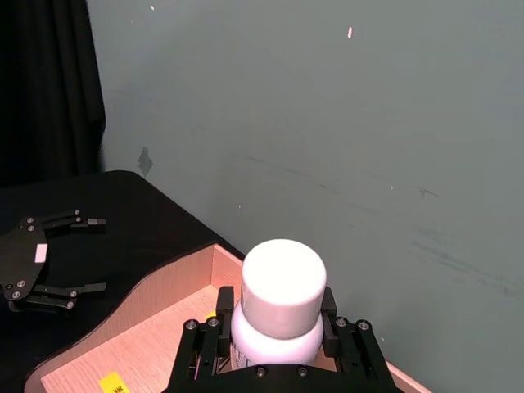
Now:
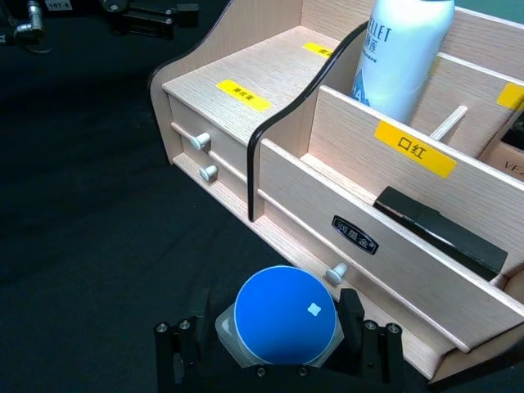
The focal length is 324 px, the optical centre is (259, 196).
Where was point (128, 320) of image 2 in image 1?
out of view
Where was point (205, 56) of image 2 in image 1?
[99, 339]
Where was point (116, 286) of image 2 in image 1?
out of view
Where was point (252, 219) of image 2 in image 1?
out of view
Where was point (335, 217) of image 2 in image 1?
out of view
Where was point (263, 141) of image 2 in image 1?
out of view
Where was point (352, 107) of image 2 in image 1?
out of view
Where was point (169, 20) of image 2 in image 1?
[70, 304]
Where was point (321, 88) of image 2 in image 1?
out of view
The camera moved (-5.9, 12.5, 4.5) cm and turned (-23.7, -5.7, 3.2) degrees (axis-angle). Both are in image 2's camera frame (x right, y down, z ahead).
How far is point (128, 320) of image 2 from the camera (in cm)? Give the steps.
Same point in image 1: out of view, so can't triangulate
Depth by eye ≈ 22.1 cm
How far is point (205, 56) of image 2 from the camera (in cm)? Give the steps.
Same point in image 1: (99, 339)
Lens distortion: small
Corrected for the turn = (99, 339) rotated by (23.7, 5.7, -3.2) degrees = (153, 201)
Disparity in y = 201 - 56 = 145 px
Pixels from centre = 201 - 196 = 5 px
Depth = (focal length × move down - pixels from centre × move ahead) / disparity = (324 × 12.5 - 5 × 4.5) / 145 = (4050 - 22.5) / 145 = 4027.5 / 145 = 27.8 cm
